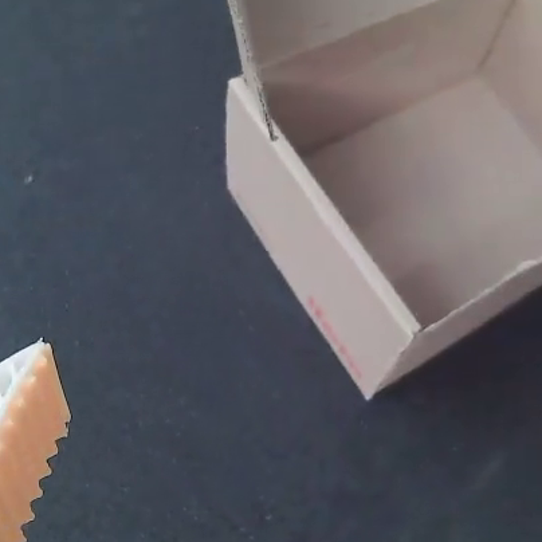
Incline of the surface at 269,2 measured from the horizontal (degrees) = 68 deg
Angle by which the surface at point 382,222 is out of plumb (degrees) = 89 deg
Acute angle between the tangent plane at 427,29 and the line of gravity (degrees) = 1 deg
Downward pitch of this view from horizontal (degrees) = 67 deg
